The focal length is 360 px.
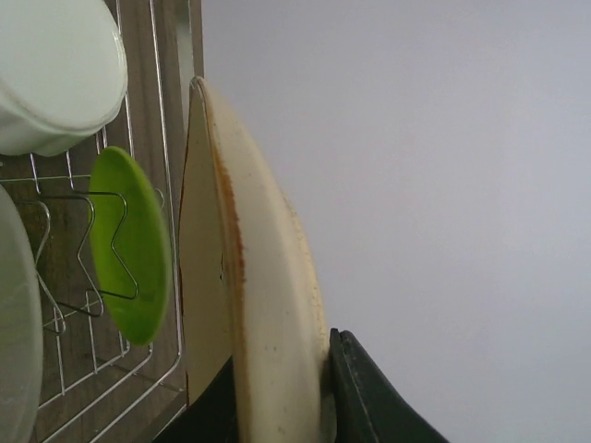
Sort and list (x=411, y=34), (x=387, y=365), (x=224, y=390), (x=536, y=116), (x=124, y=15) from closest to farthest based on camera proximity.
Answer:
1. (x=224, y=390)
2. (x=124, y=15)
3. (x=536, y=116)
4. (x=411, y=34)
5. (x=387, y=365)

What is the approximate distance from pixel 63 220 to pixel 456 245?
42.6cm

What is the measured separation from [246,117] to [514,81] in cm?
33.5

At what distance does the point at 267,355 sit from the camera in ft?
0.200

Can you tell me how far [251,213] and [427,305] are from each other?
44.7cm

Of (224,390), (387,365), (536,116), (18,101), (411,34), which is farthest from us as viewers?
(387,365)

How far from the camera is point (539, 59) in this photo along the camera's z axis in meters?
0.394

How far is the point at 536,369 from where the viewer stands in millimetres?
434

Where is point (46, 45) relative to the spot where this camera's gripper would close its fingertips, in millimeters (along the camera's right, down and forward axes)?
(-154, -143, 124)

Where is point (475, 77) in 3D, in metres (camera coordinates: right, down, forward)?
(0.211, -0.168, 0.416)

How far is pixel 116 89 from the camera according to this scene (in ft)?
0.888

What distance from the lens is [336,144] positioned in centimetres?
47.6

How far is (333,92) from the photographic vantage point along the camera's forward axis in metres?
0.469

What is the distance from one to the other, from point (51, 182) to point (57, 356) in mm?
151

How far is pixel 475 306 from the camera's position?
17.60 inches

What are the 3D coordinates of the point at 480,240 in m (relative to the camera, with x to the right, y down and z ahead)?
(0.227, 0.023, 0.436)

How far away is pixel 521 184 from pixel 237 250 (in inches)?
17.58

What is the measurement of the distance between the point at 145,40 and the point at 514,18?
414mm

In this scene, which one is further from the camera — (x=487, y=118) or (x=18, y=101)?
(x=487, y=118)

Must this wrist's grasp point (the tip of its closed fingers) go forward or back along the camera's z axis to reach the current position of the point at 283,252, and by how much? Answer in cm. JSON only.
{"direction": "back", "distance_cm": 2.2}

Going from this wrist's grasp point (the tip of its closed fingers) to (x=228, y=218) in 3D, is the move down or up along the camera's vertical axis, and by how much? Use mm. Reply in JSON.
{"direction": "up", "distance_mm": 35}

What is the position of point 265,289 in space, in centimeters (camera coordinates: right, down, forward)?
(-0.5, 1.3, 6.6)

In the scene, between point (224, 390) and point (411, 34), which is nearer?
point (224, 390)

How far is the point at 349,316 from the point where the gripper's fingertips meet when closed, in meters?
0.422

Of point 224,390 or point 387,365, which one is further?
point 387,365

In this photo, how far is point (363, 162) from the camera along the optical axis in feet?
1.537

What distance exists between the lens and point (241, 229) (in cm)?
6.8
